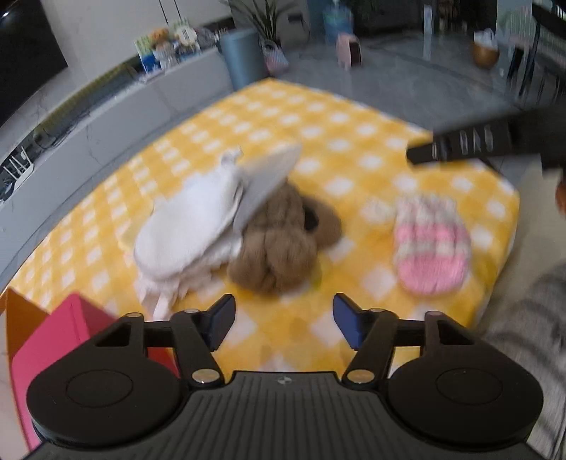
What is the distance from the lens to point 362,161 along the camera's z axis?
32.2 cm

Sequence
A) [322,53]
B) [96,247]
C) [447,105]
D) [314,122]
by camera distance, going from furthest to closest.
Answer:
1. [322,53]
2. [447,105]
3. [314,122]
4. [96,247]

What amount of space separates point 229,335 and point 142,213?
8.89 inches

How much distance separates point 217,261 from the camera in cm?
23.7

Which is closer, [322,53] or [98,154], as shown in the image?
[98,154]

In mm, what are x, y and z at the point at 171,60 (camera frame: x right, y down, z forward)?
(-700, -1103, 1269)

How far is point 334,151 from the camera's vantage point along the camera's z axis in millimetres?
341

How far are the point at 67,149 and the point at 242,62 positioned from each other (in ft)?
3.788

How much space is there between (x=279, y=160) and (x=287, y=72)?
1.712 meters

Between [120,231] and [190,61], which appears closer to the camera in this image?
[120,231]

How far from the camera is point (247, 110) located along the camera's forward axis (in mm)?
454

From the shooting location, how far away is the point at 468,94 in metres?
1.176

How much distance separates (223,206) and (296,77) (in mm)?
1623

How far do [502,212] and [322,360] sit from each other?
277 mm

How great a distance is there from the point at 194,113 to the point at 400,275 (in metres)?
1.566

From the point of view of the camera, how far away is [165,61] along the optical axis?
125.7 cm

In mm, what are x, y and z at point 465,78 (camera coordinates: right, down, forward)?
(1324, -1161, 1327)

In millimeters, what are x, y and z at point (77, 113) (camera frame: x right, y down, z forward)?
(-1331, -801, 1176)

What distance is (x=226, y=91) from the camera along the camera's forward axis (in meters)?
1.531

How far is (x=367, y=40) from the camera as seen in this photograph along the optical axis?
1.948 metres

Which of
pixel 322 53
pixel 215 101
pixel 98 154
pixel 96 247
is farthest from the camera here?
pixel 322 53

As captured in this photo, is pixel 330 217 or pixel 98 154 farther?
pixel 98 154

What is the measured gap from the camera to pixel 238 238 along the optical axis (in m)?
0.241
